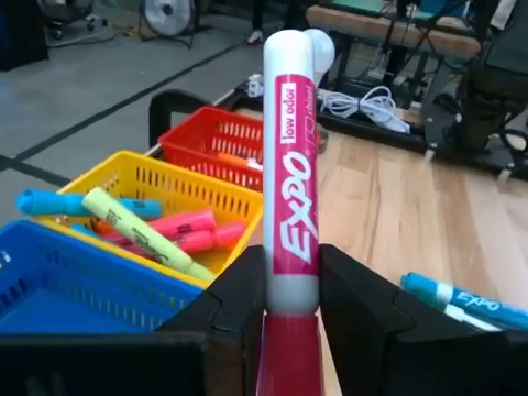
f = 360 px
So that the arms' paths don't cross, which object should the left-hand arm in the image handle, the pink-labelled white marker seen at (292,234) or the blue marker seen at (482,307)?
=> the pink-labelled white marker
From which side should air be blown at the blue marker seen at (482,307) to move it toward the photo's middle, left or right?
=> right
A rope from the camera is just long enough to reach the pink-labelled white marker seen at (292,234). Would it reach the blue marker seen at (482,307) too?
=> no
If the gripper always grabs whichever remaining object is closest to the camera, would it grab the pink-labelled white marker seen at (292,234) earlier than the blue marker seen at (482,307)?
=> yes
